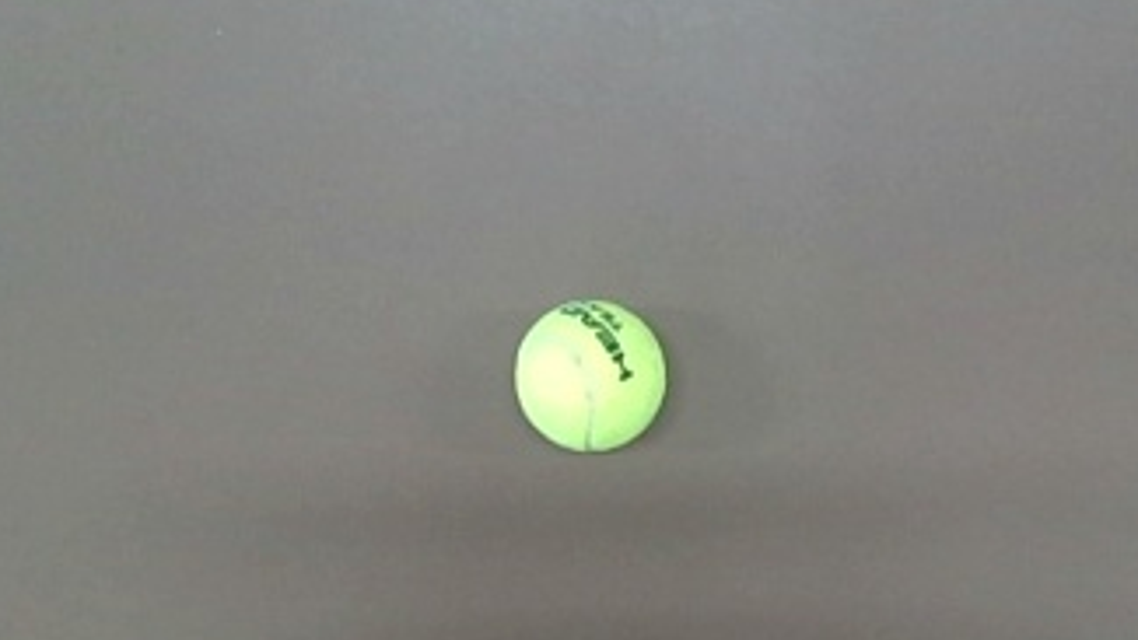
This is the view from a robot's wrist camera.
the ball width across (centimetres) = 6.4
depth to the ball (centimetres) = 57.9
